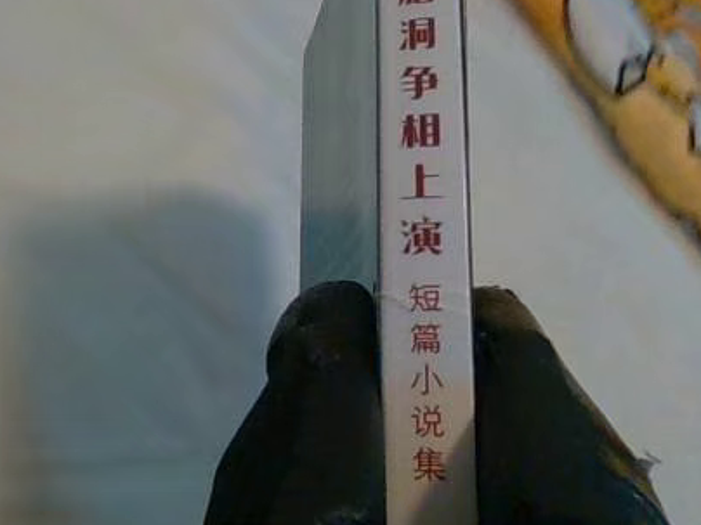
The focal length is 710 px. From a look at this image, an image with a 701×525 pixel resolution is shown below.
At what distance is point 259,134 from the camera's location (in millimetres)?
381

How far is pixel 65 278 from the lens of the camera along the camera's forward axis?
27.4cm

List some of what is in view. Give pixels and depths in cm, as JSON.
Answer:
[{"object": "book", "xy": [415, 191], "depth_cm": 7.7}]

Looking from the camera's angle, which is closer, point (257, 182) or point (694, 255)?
point (257, 182)

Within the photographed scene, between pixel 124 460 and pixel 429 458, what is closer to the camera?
pixel 429 458

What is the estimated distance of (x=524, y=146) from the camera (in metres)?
0.537

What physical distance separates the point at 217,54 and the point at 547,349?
35.6 centimetres

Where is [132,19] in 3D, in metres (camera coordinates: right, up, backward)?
(-0.114, 0.127, -0.370)

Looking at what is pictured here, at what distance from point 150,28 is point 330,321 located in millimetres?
339

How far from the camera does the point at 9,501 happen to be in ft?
0.737

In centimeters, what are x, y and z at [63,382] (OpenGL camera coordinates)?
(-10.3, -4.3, -25.3)

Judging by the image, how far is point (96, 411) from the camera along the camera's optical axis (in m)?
0.254

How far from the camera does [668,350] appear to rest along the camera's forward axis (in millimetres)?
513

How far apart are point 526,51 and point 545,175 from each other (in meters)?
0.148

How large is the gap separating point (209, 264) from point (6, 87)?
0.115 metres

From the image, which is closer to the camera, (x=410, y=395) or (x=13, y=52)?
(x=410, y=395)

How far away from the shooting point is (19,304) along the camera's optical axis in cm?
25.8

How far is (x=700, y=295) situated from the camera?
580 mm
